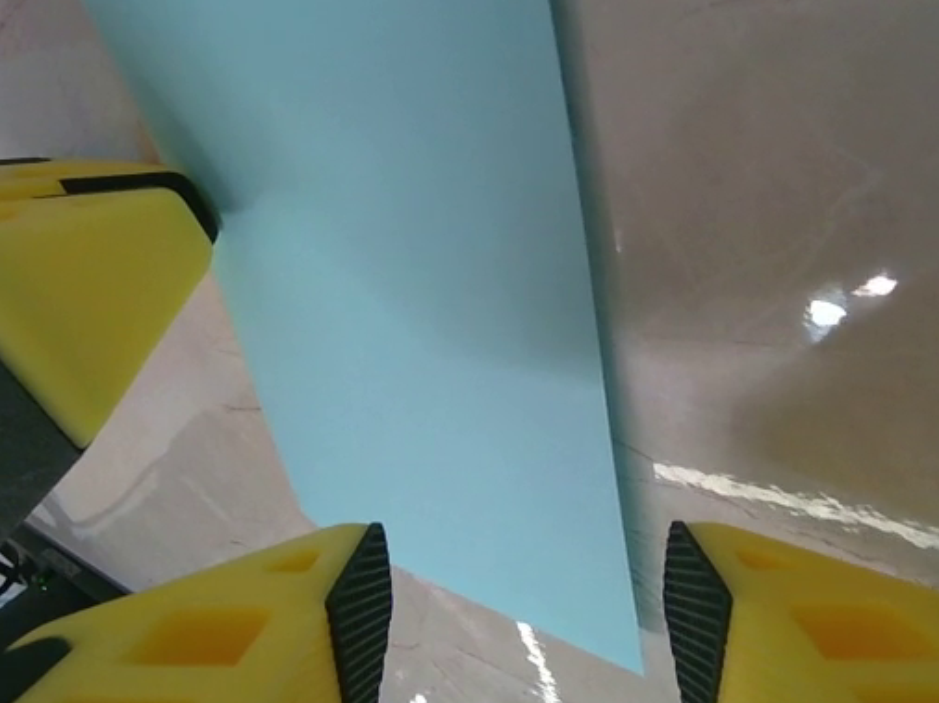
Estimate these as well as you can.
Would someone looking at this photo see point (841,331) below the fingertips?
No.

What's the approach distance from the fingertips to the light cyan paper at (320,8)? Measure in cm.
Approximately 3.8 centimeters.

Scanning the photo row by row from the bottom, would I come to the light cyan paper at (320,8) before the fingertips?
No.

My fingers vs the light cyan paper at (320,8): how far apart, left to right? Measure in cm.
2.8 centimeters left.

